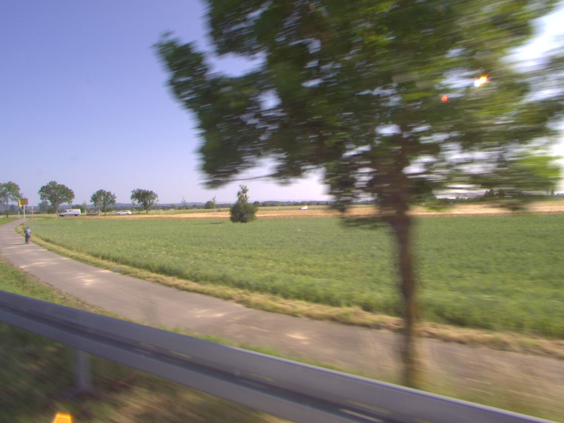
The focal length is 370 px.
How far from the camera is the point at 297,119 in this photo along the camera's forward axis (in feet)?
15.6

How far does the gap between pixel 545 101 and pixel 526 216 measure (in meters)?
1.18

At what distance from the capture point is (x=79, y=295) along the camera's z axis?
14170mm

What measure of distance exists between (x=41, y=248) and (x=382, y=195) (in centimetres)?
3511

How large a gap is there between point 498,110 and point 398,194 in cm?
159

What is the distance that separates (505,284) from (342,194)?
998 centimetres

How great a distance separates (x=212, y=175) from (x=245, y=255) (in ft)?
58.6

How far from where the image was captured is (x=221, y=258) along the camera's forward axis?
21100 mm

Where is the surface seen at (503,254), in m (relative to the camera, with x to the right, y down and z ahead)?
(11.21, 2.12, 18.08)

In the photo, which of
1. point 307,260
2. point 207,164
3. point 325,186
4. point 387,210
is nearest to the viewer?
point 207,164

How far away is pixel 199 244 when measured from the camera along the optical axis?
28.3m

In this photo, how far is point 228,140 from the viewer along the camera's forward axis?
12.3ft

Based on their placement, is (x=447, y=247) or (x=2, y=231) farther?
(x=2, y=231)

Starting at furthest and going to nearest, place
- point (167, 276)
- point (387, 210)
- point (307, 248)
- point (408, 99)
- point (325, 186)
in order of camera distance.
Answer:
point (307, 248)
point (167, 276)
point (325, 186)
point (387, 210)
point (408, 99)

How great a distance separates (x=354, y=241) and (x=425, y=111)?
25205 millimetres

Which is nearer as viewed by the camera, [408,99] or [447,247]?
[408,99]

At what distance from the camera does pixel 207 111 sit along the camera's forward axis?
423cm

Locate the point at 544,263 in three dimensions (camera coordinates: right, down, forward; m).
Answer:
(11.51, 2.21, 15.61)

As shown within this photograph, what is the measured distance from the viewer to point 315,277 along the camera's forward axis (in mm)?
15878

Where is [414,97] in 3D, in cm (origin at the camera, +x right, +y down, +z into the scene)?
(100, -82, 274)

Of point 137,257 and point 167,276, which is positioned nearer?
point 167,276

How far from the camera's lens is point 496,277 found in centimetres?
1369

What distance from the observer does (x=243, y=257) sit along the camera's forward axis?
837 inches
